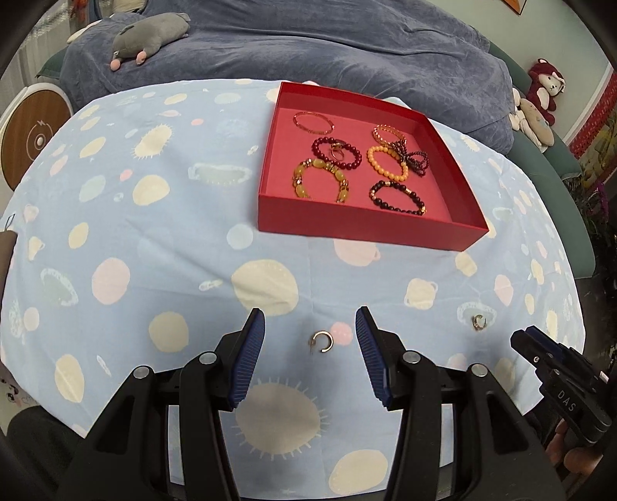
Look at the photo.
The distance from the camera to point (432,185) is 0.294 metres.
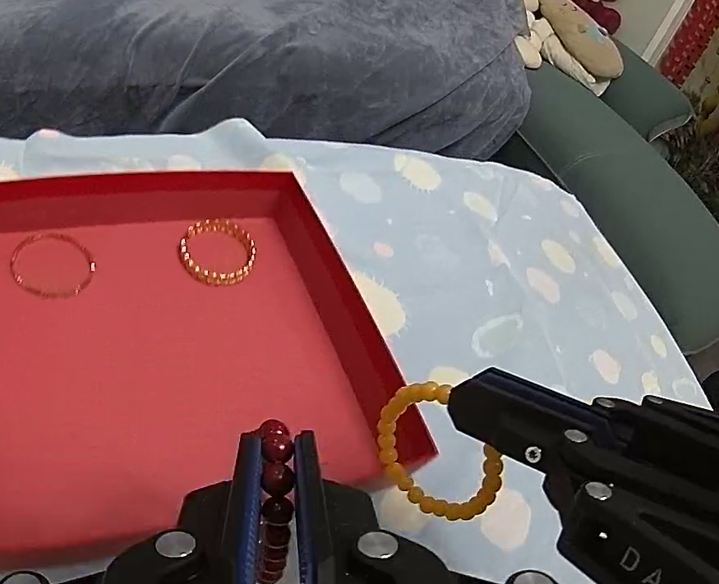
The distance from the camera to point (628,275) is 0.649 metres.
